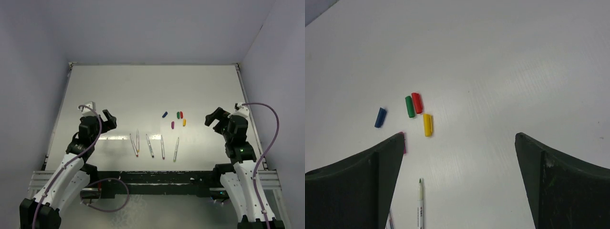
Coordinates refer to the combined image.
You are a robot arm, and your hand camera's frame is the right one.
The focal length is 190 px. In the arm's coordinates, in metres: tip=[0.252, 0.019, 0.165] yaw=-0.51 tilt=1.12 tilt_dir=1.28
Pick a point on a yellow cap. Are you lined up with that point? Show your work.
Yellow cap: pixel (428, 125)
Spot straight below the gripper: (501, 143)
Error right in the picture ≈ -0.127 m
Error up in the picture ≈ 0.035 m
Picture right, in the arm's axes = (cos(yaw), sin(yaw)) = (cos(-0.51), sin(-0.51)) = (0.873, -0.488)
Picture up, in the arm's axes = (-sin(yaw), cos(yaw)) = (0.488, 0.873)
Move = error right * picture right + error up * picture up = -0.127 * (0.873, -0.488) + 0.035 * (0.488, 0.873) = (-0.094, 0.093) m
Target = tip + move = (0.252, 0.019) + (-0.094, 0.093) = (0.158, 0.112) m
Length of the move = sqrt((-0.094)^2 + 0.093^2) = 0.132 m
Lined up (within 0.02 m)? 0.132 >= 0.02, so no
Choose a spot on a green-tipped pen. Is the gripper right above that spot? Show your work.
Green-tipped pen: pixel (420, 205)
Spot straight below the gripper: (501, 143)
Error right in the picture ≈ -0.143 m
Error up in the picture ≈ -0.103 m
Picture right, in the arm's axes = (cos(yaw), sin(yaw)) = (cos(-0.51), sin(-0.51)) = (0.873, -0.488)
Picture up, in the arm's axes = (-sin(yaw), cos(yaw)) = (0.488, 0.873)
Move = error right * picture right + error up * picture up = -0.143 * (0.873, -0.488) + (-0.103) * (0.488, 0.873) = (-0.175, -0.020) m
Target = tip + move = (0.252, 0.019) + (-0.175, -0.020) = (0.077, -0.001) m
Length of the move = sqrt((-0.175)^2 + (-0.020)^2) = 0.176 m
Lined up (within 0.02 m)? 0.176 >= 0.02, so no
